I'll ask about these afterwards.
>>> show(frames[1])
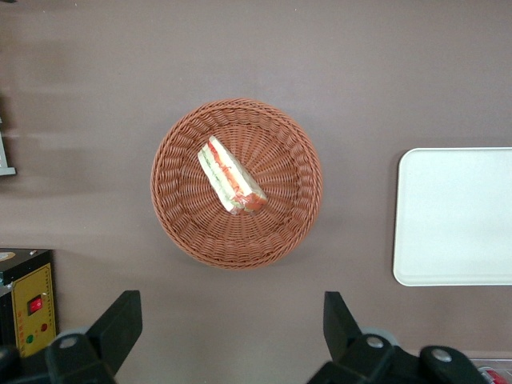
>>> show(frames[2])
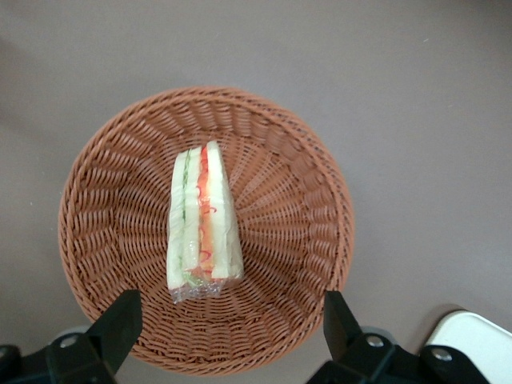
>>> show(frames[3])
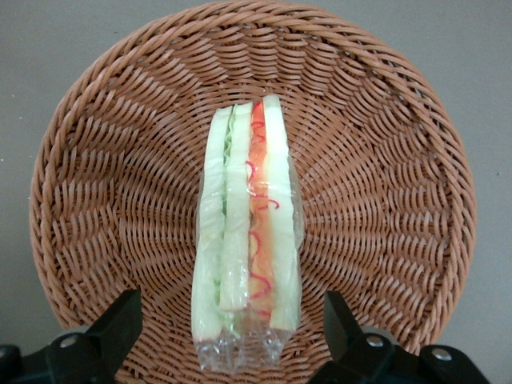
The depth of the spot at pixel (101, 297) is 235 millimeters.
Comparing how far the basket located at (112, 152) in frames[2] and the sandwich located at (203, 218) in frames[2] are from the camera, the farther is the basket.
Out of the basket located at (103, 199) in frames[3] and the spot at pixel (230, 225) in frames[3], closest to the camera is the spot at pixel (230, 225) in frames[3].
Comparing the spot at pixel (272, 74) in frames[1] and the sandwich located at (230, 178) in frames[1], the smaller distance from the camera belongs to the sandwich located at (230, 178) in frames[1].
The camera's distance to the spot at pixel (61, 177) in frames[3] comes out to 208 millimeters.
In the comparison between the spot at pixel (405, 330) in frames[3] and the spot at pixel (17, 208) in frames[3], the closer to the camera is the spot at pixel (405, 330) in frames[3].
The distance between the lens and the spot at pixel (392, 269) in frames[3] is 239 millimeters.
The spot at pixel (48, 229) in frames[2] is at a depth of 357 millimeters.
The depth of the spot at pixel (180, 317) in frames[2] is 357 millimeters.
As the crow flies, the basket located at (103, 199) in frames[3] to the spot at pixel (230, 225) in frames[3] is 138 millimeters.
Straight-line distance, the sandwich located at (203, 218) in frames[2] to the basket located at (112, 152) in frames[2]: 129 millimeters.
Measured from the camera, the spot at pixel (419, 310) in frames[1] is 616 millimeters away.
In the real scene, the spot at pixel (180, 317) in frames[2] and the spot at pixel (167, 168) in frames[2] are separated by 170 millimeters, point to point.
